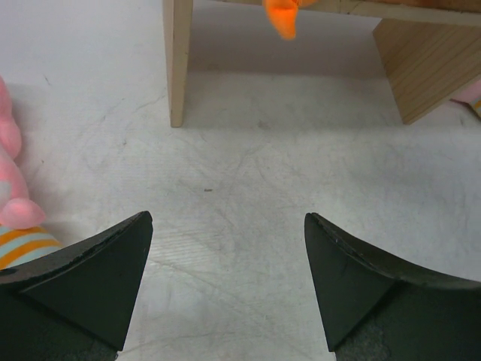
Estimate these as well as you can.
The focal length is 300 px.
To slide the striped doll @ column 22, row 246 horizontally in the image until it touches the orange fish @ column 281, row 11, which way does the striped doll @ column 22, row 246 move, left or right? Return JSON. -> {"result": "right"}
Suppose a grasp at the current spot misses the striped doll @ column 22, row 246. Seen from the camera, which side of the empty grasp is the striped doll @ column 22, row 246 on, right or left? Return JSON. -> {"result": "left"}
